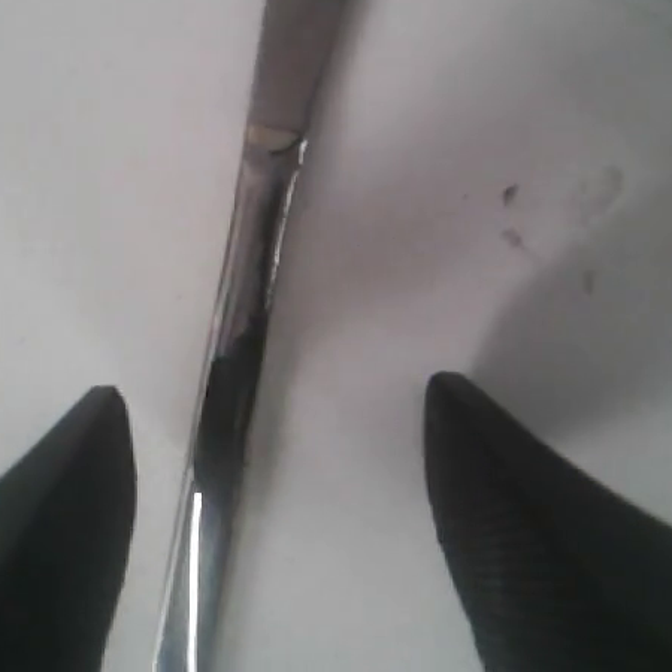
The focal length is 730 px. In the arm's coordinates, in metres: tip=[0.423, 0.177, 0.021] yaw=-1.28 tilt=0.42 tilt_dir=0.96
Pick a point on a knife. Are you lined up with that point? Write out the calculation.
Knife: pixel (256, 254)
Where the gripper would land: (292, 442)
Offset right in the picture ≈ -0.008 m
Offset up in the picture ≈ 0.036 m
Picture right, in the arm's axes = (cos(yaw), sin(yaw)) = (cos(-1.28), sin(-1.28)) = (0.287, -0.958)
Picture up, in the arm's axes = (-sin(yaw), cos(yaw)) = (0.958, 0.287)
Move = offset right × picture right + offset up × picture up = -0.008 × (0.287, -0.958) + 0.036 × (0.958, 0.287) = (0.032, 0.018) m
Goal = tip + move = (0.423, 0.177) + (0.032, 0.018) = (0.455, 0.195) m
Length of the move = √(0.032² + 0.018²) = 0.037 m
Lined up (within 0.02 m)? 0.037 ≥ 0.02, so no
